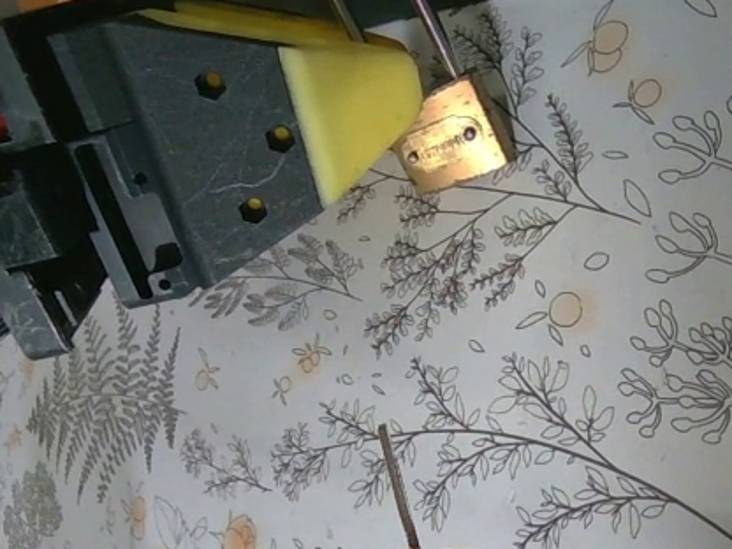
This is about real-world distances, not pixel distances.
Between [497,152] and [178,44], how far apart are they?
0.083 meters

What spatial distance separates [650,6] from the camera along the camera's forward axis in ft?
0.545

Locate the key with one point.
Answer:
(403, 505)

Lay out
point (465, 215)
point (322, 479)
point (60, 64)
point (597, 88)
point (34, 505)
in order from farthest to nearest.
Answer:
1. point (34, 505)
2. point (322, 479)
3. point (465, 215)
4. point (597, 88)
5. point (60, 64)

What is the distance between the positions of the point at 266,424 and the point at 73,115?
126 millimetres

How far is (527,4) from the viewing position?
0.194 metres

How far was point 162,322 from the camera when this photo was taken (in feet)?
1.001

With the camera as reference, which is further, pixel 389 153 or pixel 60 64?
pixel 389 153

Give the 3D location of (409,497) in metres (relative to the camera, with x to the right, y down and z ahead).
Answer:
(0.012, 0.062, 0.189)

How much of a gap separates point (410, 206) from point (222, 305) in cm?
10.0

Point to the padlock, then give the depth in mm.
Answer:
(454, 136), 187 mm

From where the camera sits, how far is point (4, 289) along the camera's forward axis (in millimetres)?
149

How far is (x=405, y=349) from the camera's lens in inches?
7.91

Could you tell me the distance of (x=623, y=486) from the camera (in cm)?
14.6

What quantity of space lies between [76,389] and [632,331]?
0.293 metres

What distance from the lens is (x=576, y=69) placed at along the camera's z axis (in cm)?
17.8

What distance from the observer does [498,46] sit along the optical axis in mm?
199

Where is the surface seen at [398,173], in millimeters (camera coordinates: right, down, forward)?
(11, -31, 218)

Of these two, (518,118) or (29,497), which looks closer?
(518,118)
